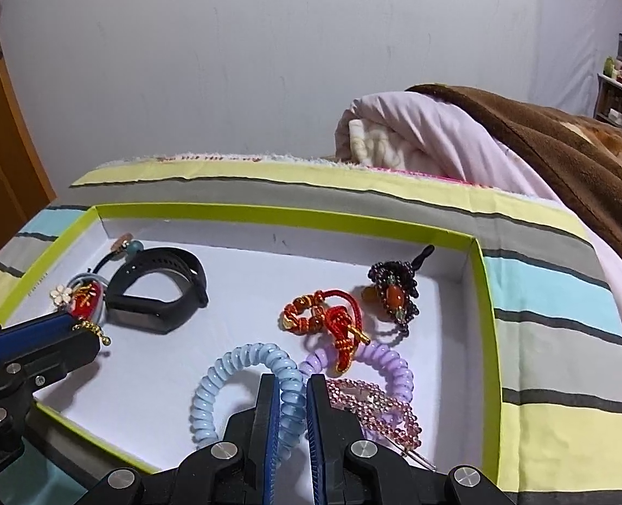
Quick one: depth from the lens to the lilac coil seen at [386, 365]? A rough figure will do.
14 cm
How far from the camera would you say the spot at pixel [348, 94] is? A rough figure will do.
115 cm
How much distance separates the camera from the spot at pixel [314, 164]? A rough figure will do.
31 cm
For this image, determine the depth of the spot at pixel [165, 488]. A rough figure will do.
6 cm
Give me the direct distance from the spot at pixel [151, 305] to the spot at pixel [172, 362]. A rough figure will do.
3 cm
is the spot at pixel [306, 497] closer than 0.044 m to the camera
Nope
